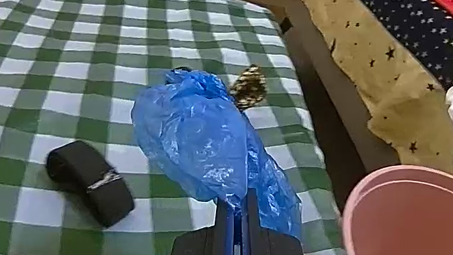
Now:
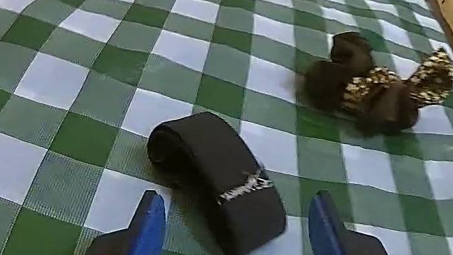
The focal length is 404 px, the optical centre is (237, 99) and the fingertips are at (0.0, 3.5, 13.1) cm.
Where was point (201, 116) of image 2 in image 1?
[75, 143]
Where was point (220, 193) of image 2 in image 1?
[87, 186]
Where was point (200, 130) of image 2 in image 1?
[74, 152]
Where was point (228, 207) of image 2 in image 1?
[94, 194]
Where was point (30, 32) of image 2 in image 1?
out of view
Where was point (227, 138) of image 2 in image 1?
[91, 154]
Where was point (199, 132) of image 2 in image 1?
[73, 153]
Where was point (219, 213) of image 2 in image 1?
[89, 198]
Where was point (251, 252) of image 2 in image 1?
[117, 222]
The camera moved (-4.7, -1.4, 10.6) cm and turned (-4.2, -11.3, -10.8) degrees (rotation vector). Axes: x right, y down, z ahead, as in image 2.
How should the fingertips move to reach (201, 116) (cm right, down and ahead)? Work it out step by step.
Match in image 1: (75, 143)
Lens distortion: too large to triangulate
Depth by eye ≈ 17.9 cm
Right of the camera = (x - centre x) · depth / focal length = (201 - 237) · 17.9 / 404 = -1.6 cm
Down from the camera = (y - centre y) · depth / focal length = (116 - 99) · 17.9 / 404 = 0.8 cm
Offset = (right, down, depth) - fingertips = (-1.6, 0.8, 17.9) - (0.0, 3.5, 13.1) = (-1.6, -2.7, 4.8) cm
Between the fingers? no
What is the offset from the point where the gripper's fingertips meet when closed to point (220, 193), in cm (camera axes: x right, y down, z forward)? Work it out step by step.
Match in image 1: (87, 186)
Lens distortion: large, but it mostly cancels out here
Corrected for the turn = (87, 186) rotated by (4.2, 11.3, 10.8) degrees = (163, 131)
Shift in y = 131 - 193 = -62 px
Pixels from centre = 131 - 99 = 32 px
Depth = (focal length · move down - pixels from centre · move ahead) / shift = (404 · (-1.4) - 32 · 10.6) / (-62) = (-565.6 - 339.2) / (-62) = -904.8 / (-62) = 14.6 cm
Right of the camera = (x - centre x) · depth / focal length = (220 - 237) · 14.6 / 404 = -0.6 cm
Down from the camera = (y - centre y) · depth / focal length = (193 - 99) · 14.6 / 404 = 3.4 cm
Offset = (right, down, depth) - fingertips = (-0.6, 3.4, 14.6) - (0.0, 3.5, 13.1) = (-0.6, -0.1, 1.5) cm
Between the fingers? no
